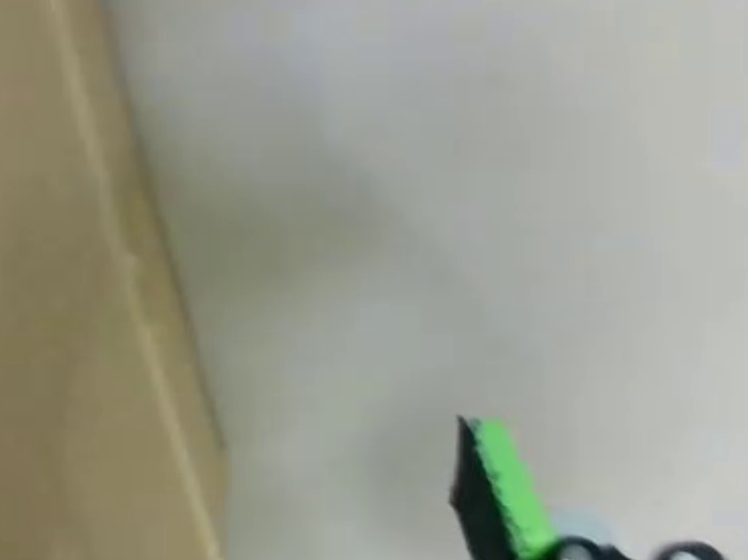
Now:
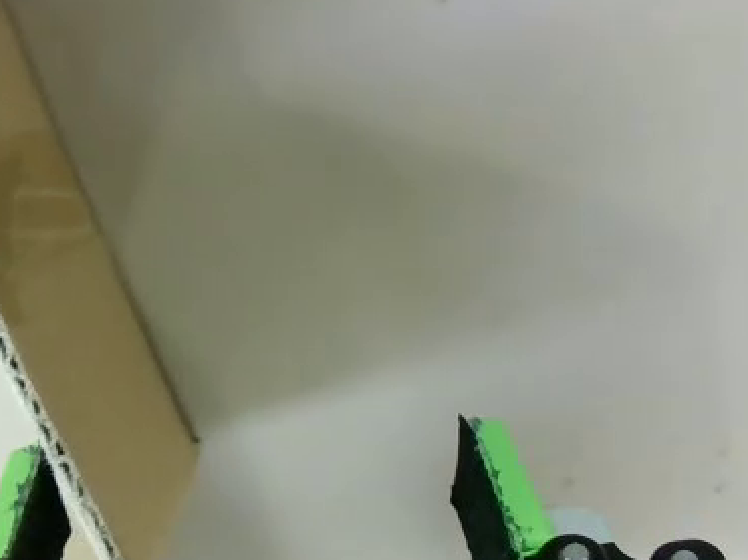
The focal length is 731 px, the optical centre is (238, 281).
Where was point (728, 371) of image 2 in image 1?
[677, 409]
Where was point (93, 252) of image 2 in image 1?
[169, 270]
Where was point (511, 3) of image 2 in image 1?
[547, 95]
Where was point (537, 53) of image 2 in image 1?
[562, 139]
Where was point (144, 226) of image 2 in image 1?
[210, 250]
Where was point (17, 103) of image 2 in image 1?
[121, 122]
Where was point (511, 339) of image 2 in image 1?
[512, 373]
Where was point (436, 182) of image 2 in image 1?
[470, 237]
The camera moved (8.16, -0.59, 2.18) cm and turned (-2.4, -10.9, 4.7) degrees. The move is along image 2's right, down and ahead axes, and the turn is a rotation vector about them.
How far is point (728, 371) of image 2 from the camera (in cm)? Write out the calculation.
In image 1: (677, 409)
Lens distortion: too large to triangulate
Depth ≈ 25.2 cm
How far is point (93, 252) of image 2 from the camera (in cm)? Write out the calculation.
In image 1: (169, 270)
Lens distortion: small
Without the rotation = (169, 270) rotated by (2.4, 10.9, -4.7) degrees = (306, 239)
Disparity in x = 306 - 93 = 213 px
Pixels from centre = 306 - 238 = 68 px
Depth = (focal length * move right - pixels from centre * move ahead) / disparity = (731 * 8.16 - 68 * 2.18) / 213 = (5964.96 - 148.24) / 213 = 5816.72 / 213 = 27.3 cm
